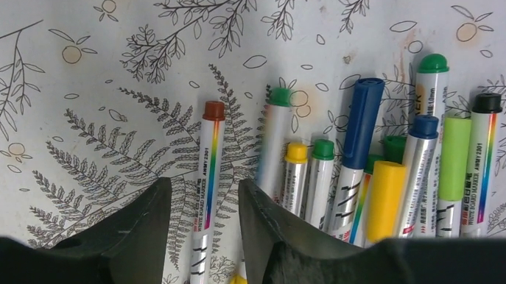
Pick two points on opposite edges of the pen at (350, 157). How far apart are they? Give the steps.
Actual size ≈ 1.1 cm
Opposite edges: (342, 155), (366, 161)
Apparent size = √((366 − 342)² + (161 − 155)²) = 25 px
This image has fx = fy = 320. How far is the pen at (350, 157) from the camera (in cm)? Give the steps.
Depth = focal length × actual size / apparent size = 320 × 1.1 / 25 = 14.1 cm
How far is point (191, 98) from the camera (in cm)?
14.9
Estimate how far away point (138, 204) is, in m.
0.107
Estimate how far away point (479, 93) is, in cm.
14.8
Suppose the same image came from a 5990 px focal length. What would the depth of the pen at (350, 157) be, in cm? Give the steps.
Depth = focal length × actual size / apparent size = 5990 × 1.1 / 25 = 263.6 cm
